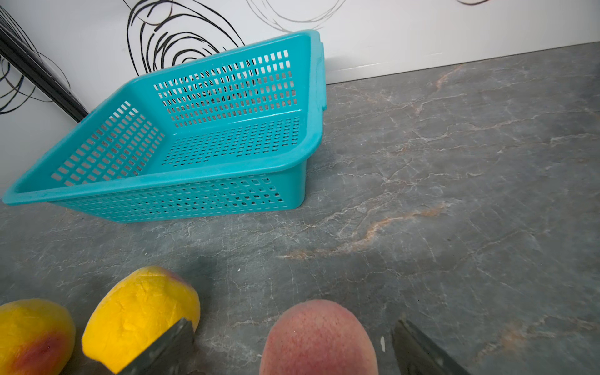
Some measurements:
> Distance of the basket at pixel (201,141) from the lens?
I'd estimate 39.3 centimetres.
> Are my finger tips less than 4.5 centimetres off from the pink-red round toy peach at pixel (317,340)? Yes or no?
Yes
> What side-to-side motion aligns the claw with the basket?
Best guess: 18.2 centimetres left.
